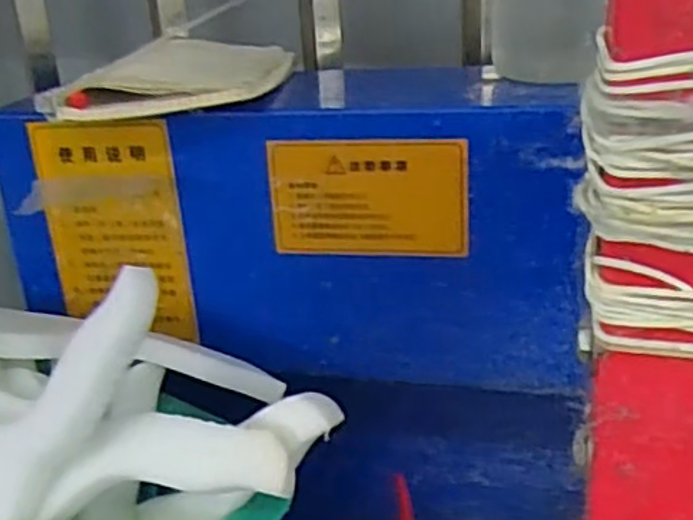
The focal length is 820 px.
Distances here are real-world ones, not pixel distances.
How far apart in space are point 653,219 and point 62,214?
0.344 m

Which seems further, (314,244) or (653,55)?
(314,244)

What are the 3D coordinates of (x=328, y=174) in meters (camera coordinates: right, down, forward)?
(-0.009, -0.042, 0.402)

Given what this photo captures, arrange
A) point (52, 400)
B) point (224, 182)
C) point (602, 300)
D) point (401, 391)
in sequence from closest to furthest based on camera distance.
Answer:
point (602, 300) → point (52, 400) → point (224, 182) → point (401, 391)

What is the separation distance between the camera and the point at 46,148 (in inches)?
17.09

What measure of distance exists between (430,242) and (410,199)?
2.5cm

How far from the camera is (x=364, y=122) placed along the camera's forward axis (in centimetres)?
40.7

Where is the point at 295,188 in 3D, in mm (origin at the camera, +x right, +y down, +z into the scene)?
(-26, -36, 411)

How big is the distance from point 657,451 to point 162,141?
291 mm

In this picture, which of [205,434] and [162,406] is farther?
[162,406]

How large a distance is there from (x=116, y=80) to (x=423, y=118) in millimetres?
152

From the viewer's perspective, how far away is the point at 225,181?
16.39 inches

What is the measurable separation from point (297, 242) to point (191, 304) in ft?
0.247

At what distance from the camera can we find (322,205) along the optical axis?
1.347 feet

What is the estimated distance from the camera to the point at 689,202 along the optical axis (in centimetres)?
18.4

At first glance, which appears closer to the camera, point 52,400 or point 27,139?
point 52,400

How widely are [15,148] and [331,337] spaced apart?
0.199 metres

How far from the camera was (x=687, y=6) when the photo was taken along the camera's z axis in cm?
17.1

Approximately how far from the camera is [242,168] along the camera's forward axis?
0.412 meters

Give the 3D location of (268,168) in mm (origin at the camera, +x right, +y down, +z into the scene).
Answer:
(-39, -46, 411)

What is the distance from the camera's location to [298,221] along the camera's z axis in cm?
41.8

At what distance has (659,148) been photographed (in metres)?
0.181

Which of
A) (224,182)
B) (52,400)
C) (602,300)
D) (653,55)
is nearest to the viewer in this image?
(653,55)
